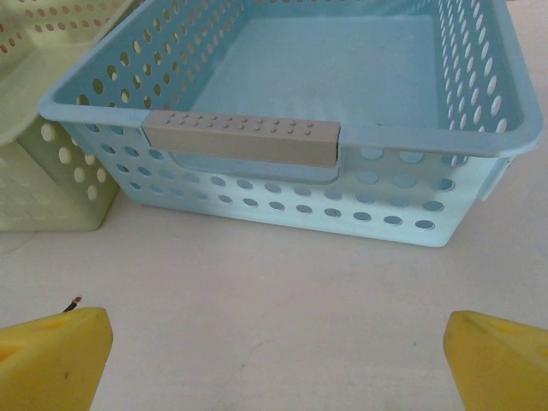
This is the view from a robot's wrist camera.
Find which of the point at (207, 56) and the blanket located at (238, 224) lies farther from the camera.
Blanket not visible

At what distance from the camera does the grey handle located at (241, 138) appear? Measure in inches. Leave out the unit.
5.0

